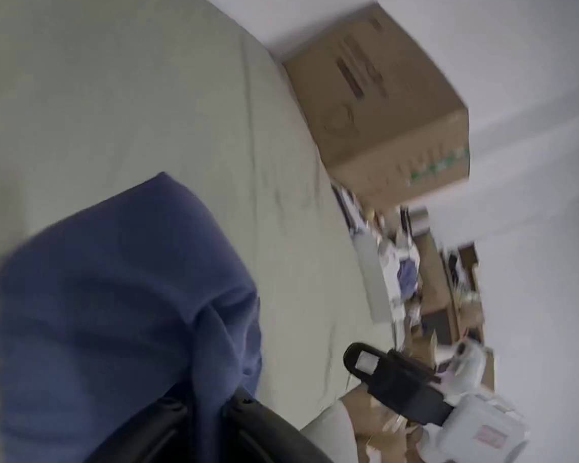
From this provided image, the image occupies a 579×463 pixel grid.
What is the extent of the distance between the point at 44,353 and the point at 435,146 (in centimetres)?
103.7

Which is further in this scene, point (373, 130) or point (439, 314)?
point (439, 314)

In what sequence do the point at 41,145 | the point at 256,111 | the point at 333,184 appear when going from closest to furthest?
1. the point at 41,145
2. the point at 256,111
3. the point at 333,184

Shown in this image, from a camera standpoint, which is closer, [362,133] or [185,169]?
[185,169]

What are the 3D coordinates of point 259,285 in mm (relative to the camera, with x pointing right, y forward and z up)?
(-42, 402, -77)

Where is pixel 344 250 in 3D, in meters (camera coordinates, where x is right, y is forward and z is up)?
(0.151, 0.780, -0.050)

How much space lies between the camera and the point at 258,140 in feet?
1.886

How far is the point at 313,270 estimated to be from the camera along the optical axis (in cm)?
57.0

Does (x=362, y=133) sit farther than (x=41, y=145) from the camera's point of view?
Yes

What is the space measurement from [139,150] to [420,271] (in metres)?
1.809

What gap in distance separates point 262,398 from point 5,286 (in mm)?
317

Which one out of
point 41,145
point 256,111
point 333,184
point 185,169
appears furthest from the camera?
point 333,184

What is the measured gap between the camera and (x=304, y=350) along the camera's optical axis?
0.450 m

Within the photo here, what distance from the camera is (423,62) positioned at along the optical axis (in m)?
0.782

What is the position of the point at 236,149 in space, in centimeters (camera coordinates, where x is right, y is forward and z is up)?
(-8.8, 48.8, 14.6)

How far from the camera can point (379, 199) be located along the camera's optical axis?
3.816ft

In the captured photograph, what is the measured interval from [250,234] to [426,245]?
1.666 m

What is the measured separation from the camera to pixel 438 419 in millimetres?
218

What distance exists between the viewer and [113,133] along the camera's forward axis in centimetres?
27.4

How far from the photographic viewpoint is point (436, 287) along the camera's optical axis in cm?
170.0

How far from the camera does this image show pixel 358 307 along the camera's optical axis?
734 mm

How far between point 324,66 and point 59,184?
1.040 m

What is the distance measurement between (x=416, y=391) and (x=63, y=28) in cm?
60.0
